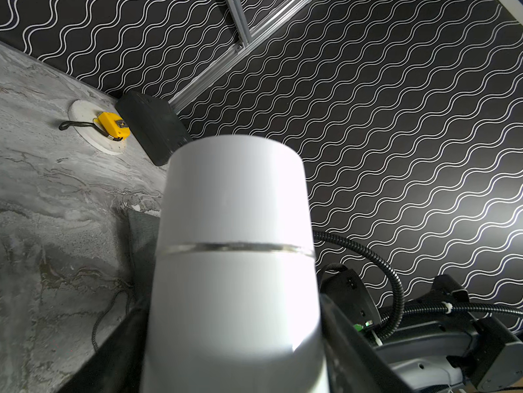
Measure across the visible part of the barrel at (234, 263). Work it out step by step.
Actual size ≈ 5.7 cm
Edge pixels: (155, 263), (314, 263)
Apparent size = 314 − 155 = 159 px
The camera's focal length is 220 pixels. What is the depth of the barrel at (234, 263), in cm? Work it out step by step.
Depth = focal length × actual size / apparent size = 220 × 5.7 / 159 = 7.9 cm
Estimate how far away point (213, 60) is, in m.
0.754
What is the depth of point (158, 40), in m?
0.572
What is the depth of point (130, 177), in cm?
47.6
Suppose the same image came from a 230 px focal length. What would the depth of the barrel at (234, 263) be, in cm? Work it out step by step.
Depth = focal length × actual size / apparent size = 230 × 5.7 / 159 = 8.2 cm
